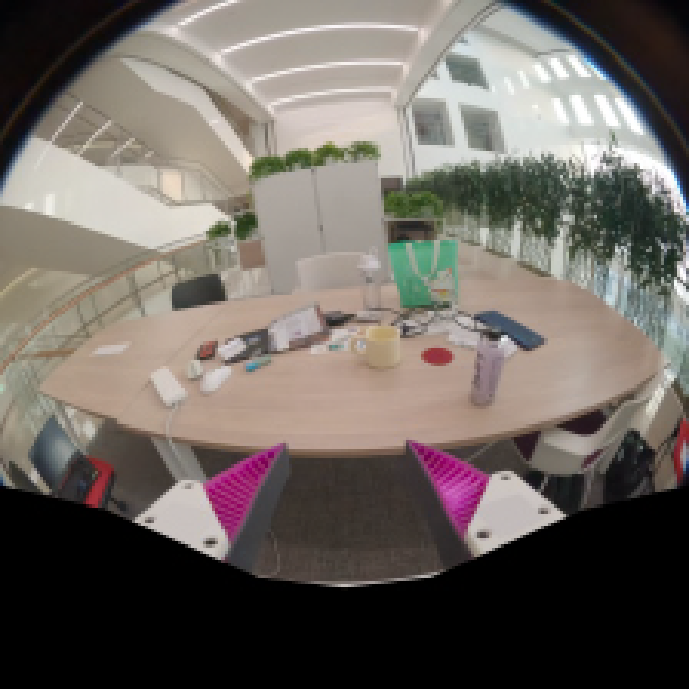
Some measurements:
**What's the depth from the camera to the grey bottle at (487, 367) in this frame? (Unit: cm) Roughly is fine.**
~49 centimetres

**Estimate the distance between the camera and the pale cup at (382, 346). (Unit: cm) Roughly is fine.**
~68 centimetres

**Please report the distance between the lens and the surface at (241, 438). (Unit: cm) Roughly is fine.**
~52 centimetres

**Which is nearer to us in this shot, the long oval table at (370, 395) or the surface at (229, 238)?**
the long oval table at (370, 395)

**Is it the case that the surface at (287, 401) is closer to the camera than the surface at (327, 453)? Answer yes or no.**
no

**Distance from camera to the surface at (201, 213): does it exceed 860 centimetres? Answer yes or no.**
no

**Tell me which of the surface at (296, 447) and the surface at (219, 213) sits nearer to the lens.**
the surface at (296, 447)

